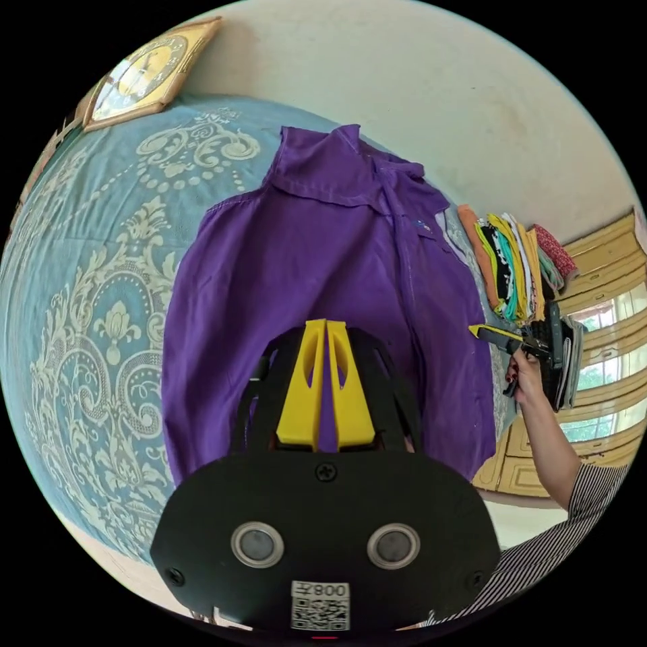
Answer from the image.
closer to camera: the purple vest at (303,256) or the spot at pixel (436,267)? the purple vest at (303,256)
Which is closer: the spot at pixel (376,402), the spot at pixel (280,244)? the spot at pixel (376,402)
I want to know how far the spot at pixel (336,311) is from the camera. 188 mm
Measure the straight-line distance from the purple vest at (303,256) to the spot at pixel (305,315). 64 mm
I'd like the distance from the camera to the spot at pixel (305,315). 170 mm
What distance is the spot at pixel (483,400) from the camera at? 315 mm
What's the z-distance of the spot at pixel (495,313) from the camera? 474 mm
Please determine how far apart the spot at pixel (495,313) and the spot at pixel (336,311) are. 613 mm
